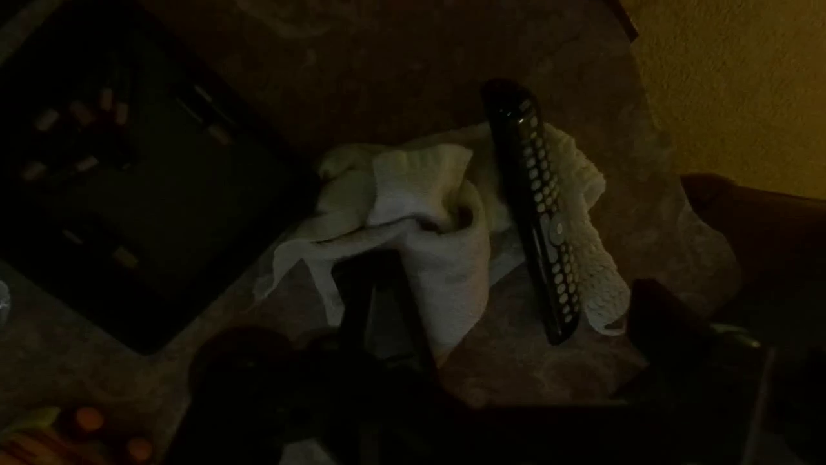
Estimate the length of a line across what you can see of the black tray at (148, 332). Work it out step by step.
True size ≈ 16.8 cm
Opposite edges: (24, 276), (213, 71)
Size in pixels = sqrt((213 - 24)^2 + (276 - 71)^2) = 279 px
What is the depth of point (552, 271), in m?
0.353
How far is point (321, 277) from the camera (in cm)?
34.8
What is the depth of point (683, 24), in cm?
95.8
